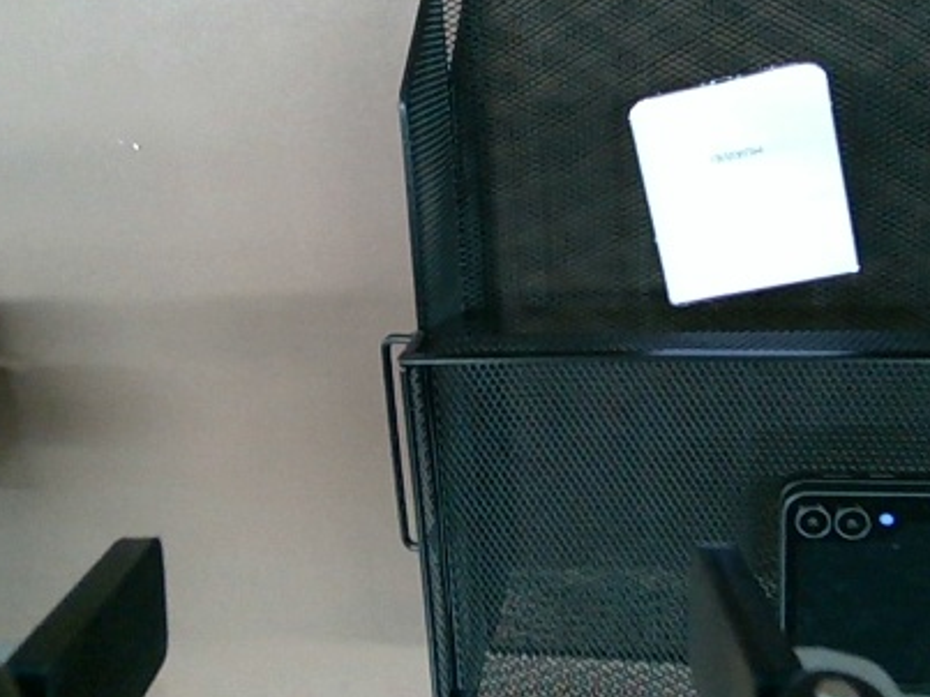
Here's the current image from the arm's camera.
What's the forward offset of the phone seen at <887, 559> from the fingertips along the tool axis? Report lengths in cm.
Looks like 13.8 cm.
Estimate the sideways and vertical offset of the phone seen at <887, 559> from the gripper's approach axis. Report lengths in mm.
The alignment correction needed for the phone seen at <887, 559> in the gripper's frame is 149 mm right and 68 mm down.
